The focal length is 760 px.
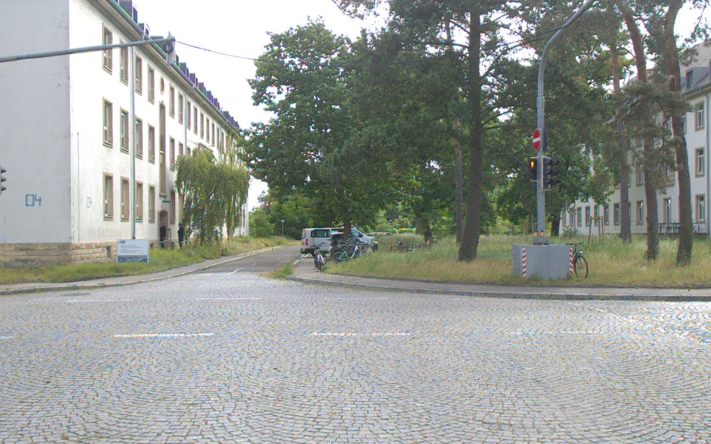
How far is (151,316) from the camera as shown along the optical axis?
45.2 feet

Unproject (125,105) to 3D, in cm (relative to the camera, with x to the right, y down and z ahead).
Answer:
(-1229, -597, 4069)

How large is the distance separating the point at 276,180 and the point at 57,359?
30718 millimetres

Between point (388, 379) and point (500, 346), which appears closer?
point (388, 379)

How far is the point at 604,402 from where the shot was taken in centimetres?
683

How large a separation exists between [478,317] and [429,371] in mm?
5049

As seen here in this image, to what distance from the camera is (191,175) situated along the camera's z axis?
50.6 meters

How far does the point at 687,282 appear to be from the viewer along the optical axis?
19746mm

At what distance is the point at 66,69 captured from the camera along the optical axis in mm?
32268

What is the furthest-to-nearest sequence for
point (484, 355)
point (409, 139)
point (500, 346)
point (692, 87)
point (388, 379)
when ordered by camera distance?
point (692, 87) → point (409, 139) → point (500, 346) → point (484, 355) → point (388, 379)

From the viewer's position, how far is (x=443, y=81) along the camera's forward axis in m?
25.7

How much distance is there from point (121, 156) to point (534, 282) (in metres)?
26.2

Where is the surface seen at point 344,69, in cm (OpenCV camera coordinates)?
(-61, -796, 4142)

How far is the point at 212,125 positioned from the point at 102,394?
213ft

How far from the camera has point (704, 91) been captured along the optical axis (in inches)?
2294

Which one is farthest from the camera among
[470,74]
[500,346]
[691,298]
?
[470,74]

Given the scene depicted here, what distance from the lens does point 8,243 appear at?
3209cm

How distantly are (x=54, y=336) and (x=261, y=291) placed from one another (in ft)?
29.2

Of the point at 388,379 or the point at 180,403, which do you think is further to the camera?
the point at 388,379

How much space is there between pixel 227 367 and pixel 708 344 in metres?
6.39

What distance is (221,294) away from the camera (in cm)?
1886

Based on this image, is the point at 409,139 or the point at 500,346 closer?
the point at 500,346

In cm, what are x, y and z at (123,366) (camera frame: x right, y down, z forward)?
(-267, 159, 876)
